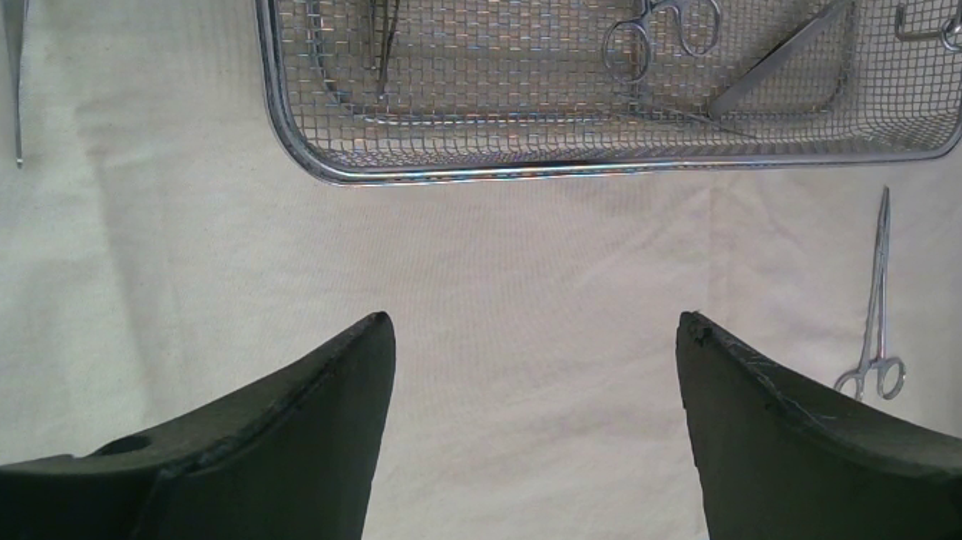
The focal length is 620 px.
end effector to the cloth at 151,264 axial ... 6.7 centimetres
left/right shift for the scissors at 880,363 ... Right by 25.0 centimetres
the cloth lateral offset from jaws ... Left by 15.0 centimetres
